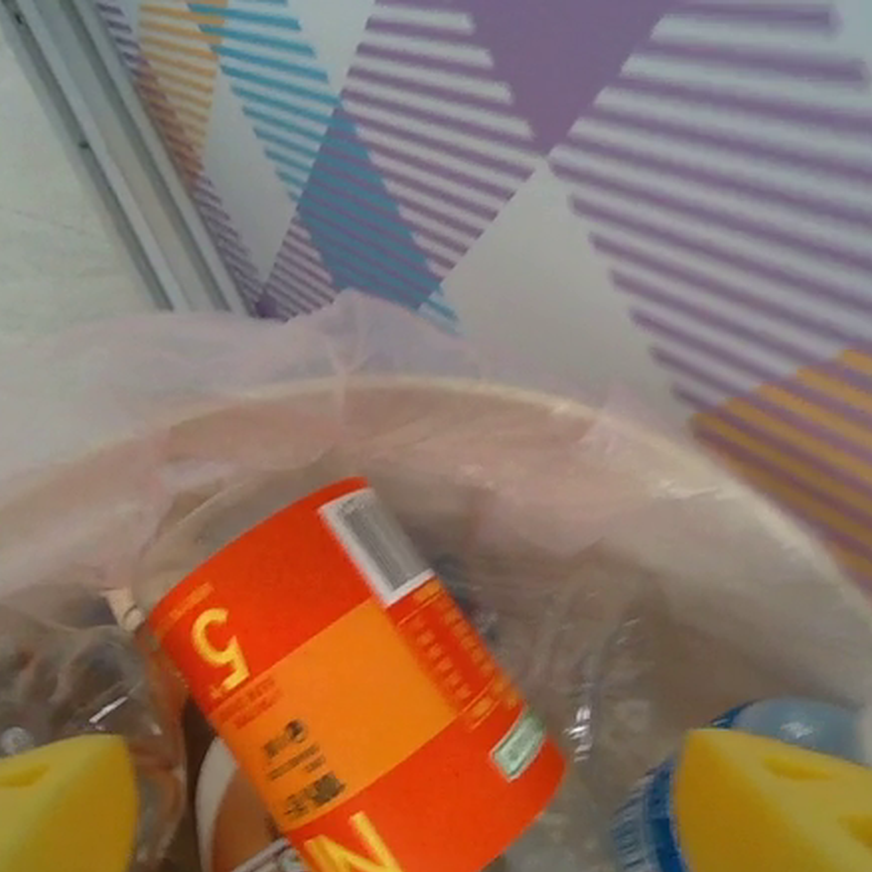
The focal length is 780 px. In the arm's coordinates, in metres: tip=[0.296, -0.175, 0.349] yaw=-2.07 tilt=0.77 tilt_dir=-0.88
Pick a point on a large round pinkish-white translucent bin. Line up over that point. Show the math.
Large round pinkish-white translucent bin: at (418, 398)
Going straight down, the gripper lands at: (300, 740)
Gap right in the picture: about 0.018 m
Gap up in the picture: about 0.062 m
Picture right, in the arm's axes = (cos(yaw), sin(yaw)) = (cos(-2.07), sin(-2.07)) = (-0.479, -0.878)
Picture up, in the arm's axes = (-sin(yaw), cos(yaw)) = (0.878, -0.479)
Move = gap right * picture right + gap up * picture up = 0.018 * (-0.479, -0.878) + 0.062 * (0.878, -0.479) = (0.046, -0.046) m
Goal = tip + move = (0.296, -0.175) + (0.046, -0.046) = (0.342, -0.221) m
Length of the move = sqrt(0.046^2 + (-0.046)^2) = 0.065 m
Lined up before moving (within 0.02 m)? 0.065 >= 0.02, so no
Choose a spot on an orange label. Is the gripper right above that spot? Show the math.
Orange label: at (360, 694)
Going straight down, the gripper lands at: (300, 740)
Gap right in the picture: about 0.010 m
Gap up in the picture: about 0.008 m
Picture right, in the arm's axes = (cos(yaw), sin(yaw)) = (cos(-2.07), sin(-2.07)) = (-0.479, -0.878)
Picture up, in the arm's axes = (-sin(yaw), cos(yaw)) = (0.878, -0.479)
Move = gap right * picture right + gap up * picture up = 0.010 * (-0.479, -0.878) + 0.008 * (0.878, -0.479) = (0.002, -0.013) m
Goal = tip + move = (0.296, -0.175) + (0.002, -0.013) = (0.298, -0.188) m
Length of the move = sqrt(0.002^2 + (-0.013)^2) = 0.013 m
Lined up (within 0.02 m)? 0.013 < 0.02, so yes
